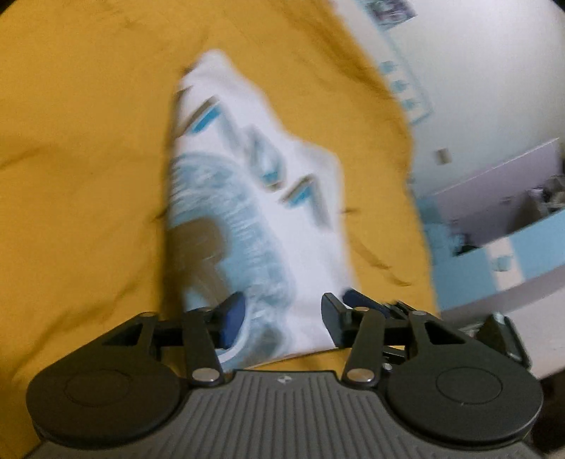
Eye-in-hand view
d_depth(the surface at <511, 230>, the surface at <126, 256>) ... 1.78 meters
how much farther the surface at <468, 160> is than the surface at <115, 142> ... 1.83 meters
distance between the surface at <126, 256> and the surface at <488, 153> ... 2.71 meters
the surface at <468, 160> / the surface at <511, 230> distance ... 0.84 meters
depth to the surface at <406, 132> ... 1.64 meters
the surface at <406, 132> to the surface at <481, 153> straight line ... 0.97 meters
